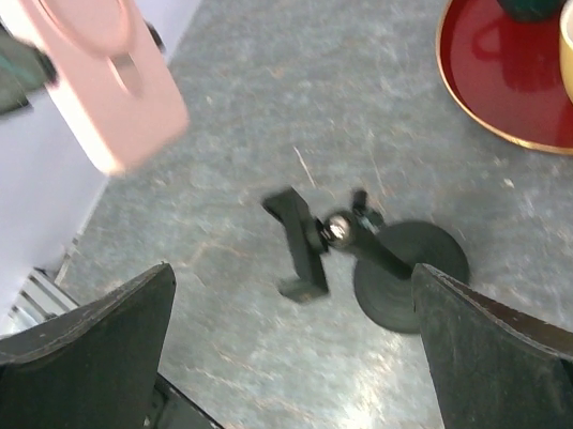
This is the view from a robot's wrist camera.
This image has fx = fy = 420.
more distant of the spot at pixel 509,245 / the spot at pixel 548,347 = spot at pixel 509,245
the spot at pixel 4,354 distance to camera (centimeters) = 7.5
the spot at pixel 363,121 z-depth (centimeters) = 50.0
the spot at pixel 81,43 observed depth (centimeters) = 17.8
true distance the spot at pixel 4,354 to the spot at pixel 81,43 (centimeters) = 14.7
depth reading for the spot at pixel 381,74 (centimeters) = 50.9
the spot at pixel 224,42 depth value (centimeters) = 68.9
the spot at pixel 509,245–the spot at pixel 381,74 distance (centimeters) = 25.6
